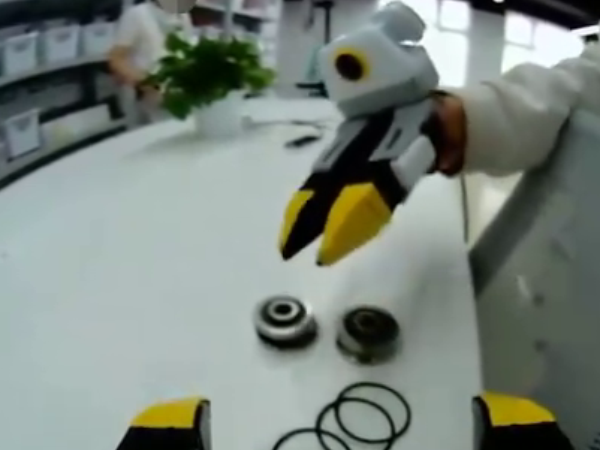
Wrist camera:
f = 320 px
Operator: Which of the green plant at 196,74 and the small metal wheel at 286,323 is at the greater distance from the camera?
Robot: the green plant
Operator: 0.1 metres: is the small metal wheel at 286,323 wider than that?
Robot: no
